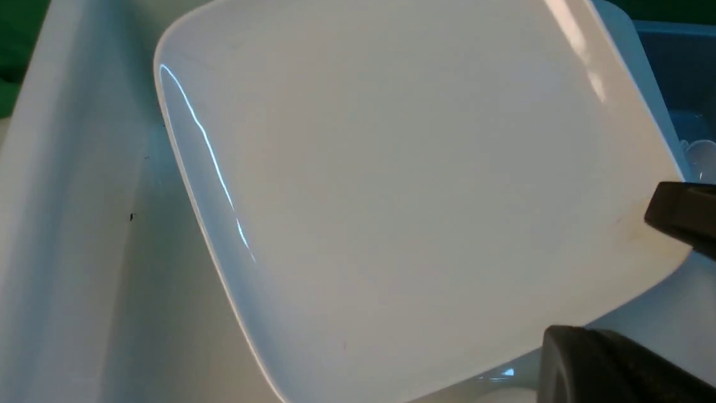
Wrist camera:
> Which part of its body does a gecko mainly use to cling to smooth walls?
A gecko clings to smooth walls with its toe pads.
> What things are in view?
A plate, gripper fingers, a pale basin-like surface, a blue container
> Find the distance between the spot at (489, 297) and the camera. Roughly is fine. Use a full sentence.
The range from the camera to the spot at (489, 297) is 297mm.
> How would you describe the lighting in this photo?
Dim, with a few bright reflections
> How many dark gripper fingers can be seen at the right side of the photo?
There are two dark gripper fingers.
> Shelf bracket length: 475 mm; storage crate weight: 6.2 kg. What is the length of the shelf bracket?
475 mm
